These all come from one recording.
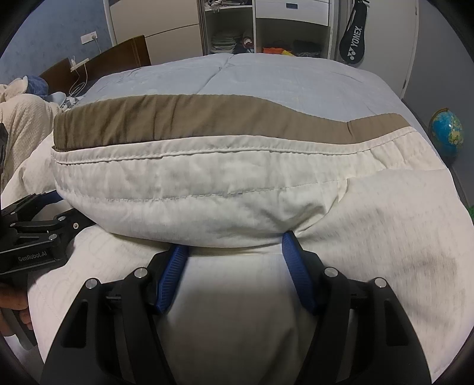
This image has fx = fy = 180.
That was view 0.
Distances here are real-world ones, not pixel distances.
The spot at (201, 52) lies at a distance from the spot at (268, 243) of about 143.0 centimetres.
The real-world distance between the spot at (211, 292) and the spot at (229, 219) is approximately 4.1 centimetres.
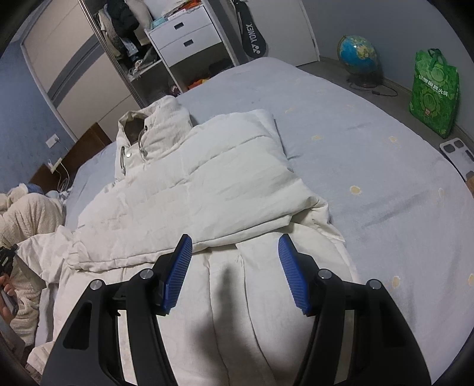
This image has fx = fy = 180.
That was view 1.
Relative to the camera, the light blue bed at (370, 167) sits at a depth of 18.4 centimetres.
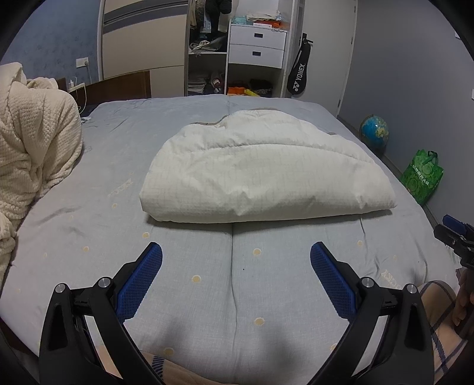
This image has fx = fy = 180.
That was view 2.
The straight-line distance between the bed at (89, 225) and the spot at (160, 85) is 155.3 centimetres.
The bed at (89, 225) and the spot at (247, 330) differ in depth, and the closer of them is the spot at (247, 330).
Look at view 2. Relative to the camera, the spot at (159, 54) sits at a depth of 113.7 centimetres.
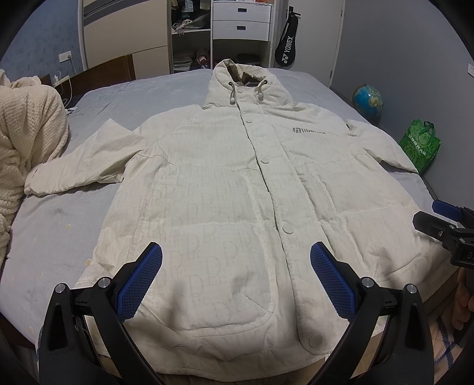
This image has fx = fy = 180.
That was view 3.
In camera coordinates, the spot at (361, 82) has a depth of 142.3 centimetres.
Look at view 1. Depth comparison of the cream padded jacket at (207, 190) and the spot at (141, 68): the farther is the spot at (141, 68).
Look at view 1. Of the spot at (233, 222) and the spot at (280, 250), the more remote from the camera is the spot at (233, 222).
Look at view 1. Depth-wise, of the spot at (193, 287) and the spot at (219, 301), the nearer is the spot at (219, 301).
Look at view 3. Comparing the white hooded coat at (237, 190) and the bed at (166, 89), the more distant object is the bed.
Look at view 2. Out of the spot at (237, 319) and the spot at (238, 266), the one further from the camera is the spot at (238, 266).
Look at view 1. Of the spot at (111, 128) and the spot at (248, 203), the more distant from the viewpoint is the spot at (111, 128).
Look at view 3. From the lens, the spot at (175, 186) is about 25.3 centimetres away.
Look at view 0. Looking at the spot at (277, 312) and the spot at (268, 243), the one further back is the spot at (268, 243).
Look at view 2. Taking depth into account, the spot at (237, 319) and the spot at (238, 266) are 8.5 centimetres apart.
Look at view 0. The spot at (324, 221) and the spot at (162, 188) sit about 9.9 centimetres from each other.
